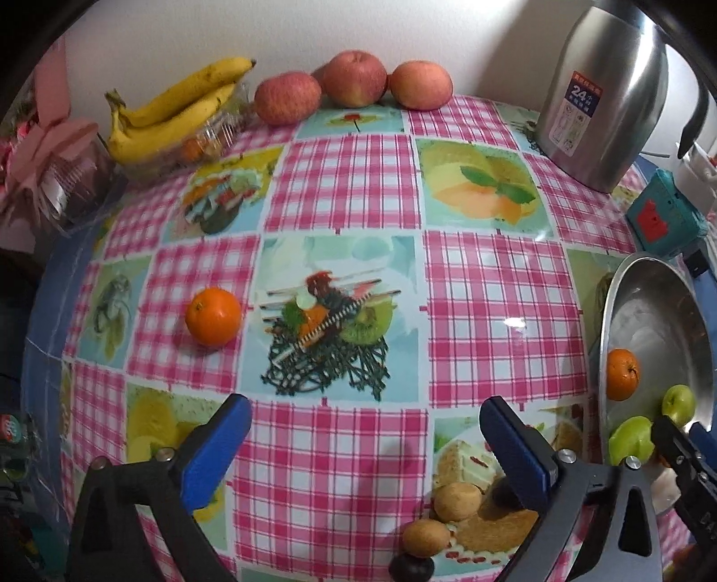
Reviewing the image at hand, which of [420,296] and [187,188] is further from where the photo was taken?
[187,188]

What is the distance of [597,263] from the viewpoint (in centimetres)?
17.4

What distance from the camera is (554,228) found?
187 millimetres

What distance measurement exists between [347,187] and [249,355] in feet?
0.497

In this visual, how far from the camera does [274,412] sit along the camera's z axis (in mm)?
159

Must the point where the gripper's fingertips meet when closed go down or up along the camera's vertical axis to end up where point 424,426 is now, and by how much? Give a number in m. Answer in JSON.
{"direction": "down", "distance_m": 0.031}

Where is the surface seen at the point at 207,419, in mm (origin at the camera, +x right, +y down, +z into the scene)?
(-108, 72, 159)

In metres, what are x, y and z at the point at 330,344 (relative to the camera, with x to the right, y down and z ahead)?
(-0.020, 0.018, 0.171)

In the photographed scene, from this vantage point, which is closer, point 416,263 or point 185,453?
point 185,453

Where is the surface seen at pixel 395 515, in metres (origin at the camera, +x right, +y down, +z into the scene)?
(0.019, 0.120, 0.132)

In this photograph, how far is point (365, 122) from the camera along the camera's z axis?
0.248m

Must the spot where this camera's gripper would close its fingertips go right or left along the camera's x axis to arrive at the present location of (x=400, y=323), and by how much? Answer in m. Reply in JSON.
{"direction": "right", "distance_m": 0.024}

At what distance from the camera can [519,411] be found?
14.6 centimetres

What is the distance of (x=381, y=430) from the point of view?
151 millimetres

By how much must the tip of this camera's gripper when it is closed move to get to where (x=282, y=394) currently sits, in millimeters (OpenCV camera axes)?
(-51, 15, 32)

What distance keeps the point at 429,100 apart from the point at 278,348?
299mm

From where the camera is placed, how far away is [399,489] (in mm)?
138

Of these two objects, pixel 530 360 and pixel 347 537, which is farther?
pixel 530 360

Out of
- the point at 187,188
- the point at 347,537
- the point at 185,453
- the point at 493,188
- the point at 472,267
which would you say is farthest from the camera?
the point at 187,188

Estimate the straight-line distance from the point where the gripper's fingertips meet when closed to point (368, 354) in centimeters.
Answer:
3.8

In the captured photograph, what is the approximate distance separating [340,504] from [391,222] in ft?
0.641

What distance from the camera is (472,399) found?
0.152 m

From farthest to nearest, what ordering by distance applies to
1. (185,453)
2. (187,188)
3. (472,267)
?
(187,188), (472,267), (185,453)

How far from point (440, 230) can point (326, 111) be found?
0.226 metres

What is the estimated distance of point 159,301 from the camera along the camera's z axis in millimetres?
193

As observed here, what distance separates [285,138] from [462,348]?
0.906 feet

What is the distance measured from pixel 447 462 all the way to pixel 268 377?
0.124 metres
